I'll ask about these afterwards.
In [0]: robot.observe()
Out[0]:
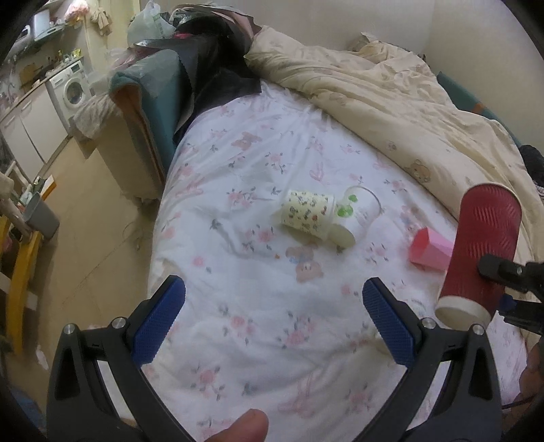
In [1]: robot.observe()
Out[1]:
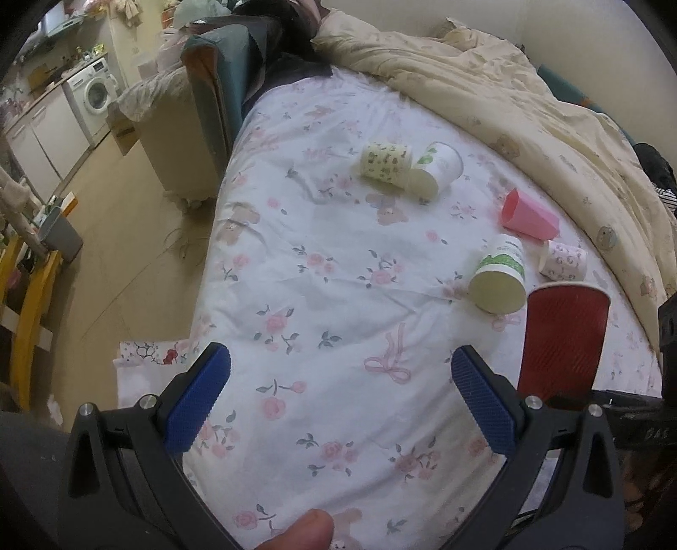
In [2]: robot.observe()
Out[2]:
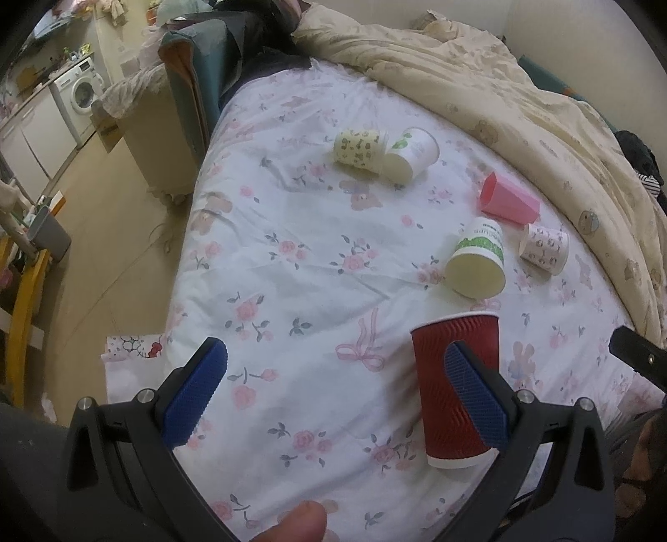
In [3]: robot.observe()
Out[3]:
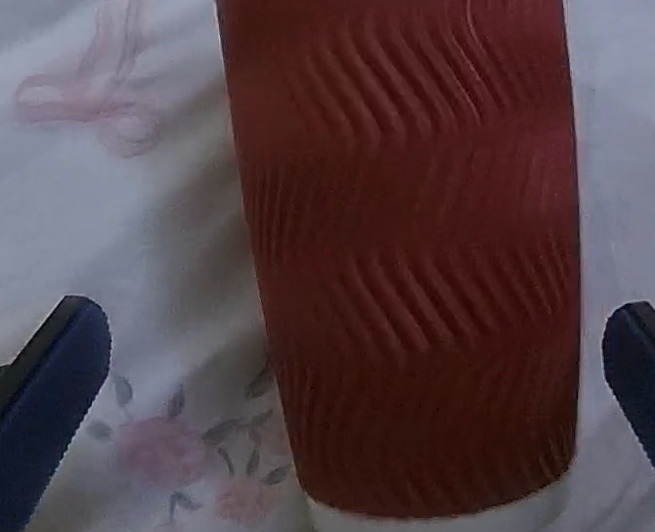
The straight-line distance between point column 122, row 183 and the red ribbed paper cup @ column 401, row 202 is 3.6 inches.
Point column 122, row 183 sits 6.3 inches from the camera.
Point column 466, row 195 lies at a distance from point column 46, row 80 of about 5.2 inches.
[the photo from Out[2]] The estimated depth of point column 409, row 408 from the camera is 8.2 inches.
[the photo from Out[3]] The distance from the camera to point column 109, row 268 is 6.1 inches.
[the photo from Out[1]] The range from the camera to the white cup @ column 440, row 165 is 13.0 inches.
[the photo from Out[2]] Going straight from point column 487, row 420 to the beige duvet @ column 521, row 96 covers 39.1 inches.
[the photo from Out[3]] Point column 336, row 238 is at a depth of 4.2 inches.
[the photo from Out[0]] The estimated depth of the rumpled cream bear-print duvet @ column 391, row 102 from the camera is 20.6 inches.
